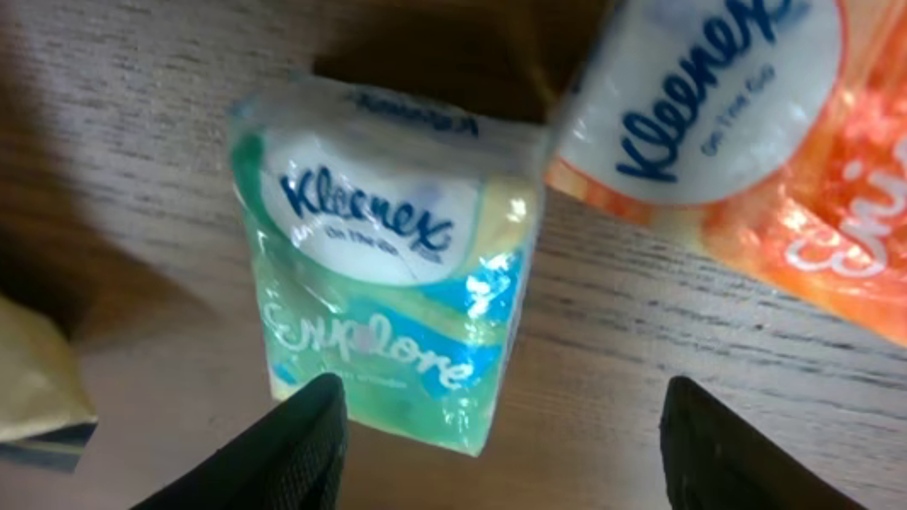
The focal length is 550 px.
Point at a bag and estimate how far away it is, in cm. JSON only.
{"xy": [390, 186], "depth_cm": 8.7}
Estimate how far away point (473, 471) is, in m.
0.181
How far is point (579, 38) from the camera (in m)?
0.098
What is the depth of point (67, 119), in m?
0.129
